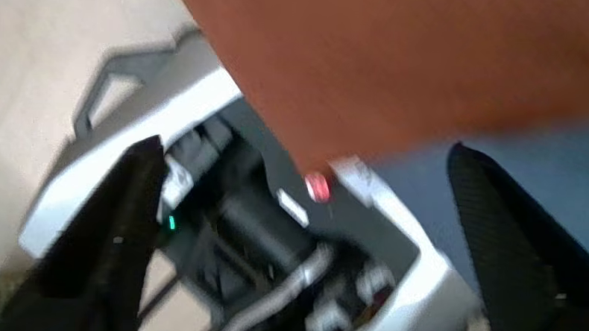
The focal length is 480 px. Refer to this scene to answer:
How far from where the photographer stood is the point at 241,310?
2.100ft

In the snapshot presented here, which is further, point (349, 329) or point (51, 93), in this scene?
point (51, 93)

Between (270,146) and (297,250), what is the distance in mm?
165

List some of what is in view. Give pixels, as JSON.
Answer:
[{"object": "brown shorts", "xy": [421, 0]}]

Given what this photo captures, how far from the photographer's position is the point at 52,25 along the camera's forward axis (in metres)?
0.946

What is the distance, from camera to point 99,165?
64.3 centimetres

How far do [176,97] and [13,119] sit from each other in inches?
28.95

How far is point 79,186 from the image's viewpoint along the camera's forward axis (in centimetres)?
67.0

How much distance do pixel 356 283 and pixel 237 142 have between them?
26.2 centimetres

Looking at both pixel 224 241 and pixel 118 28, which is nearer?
pixel 224 241

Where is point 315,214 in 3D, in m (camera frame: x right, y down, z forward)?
(0.023, 0.059, 0.574)

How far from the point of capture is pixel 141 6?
837 mm

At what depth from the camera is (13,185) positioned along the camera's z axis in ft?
3.819

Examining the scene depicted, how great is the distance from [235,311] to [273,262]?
0.082 metres

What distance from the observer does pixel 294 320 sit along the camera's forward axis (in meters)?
0.710

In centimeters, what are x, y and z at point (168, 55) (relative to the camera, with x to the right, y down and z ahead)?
(-15.3, -13.3, 57.2)

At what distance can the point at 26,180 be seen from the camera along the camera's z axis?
1140 mm
